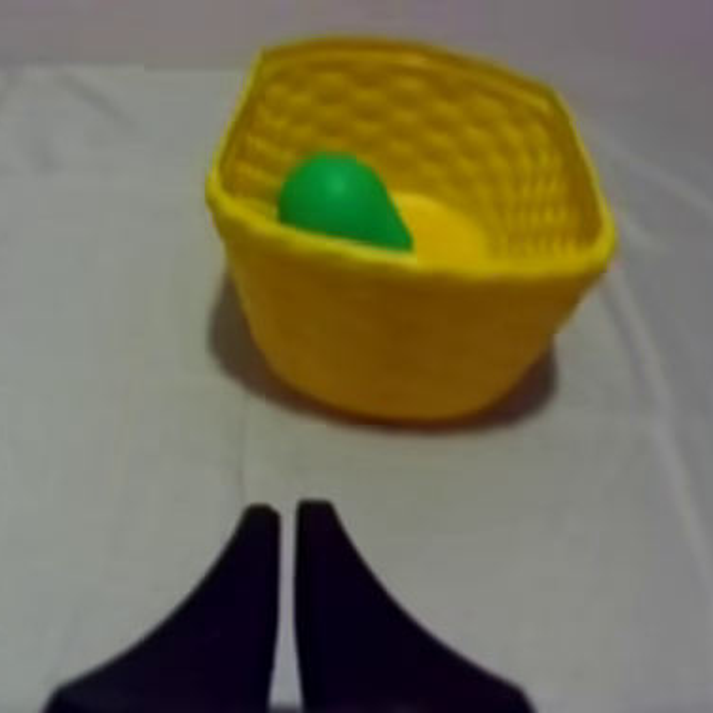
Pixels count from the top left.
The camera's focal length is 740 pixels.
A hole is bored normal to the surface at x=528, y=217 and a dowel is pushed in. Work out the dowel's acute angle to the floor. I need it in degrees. 14°.
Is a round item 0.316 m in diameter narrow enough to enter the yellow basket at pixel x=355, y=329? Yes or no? No.
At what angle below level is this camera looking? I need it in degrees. 45°.
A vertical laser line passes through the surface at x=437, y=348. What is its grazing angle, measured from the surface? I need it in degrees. 8°.
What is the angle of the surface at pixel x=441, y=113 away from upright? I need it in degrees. 5°.
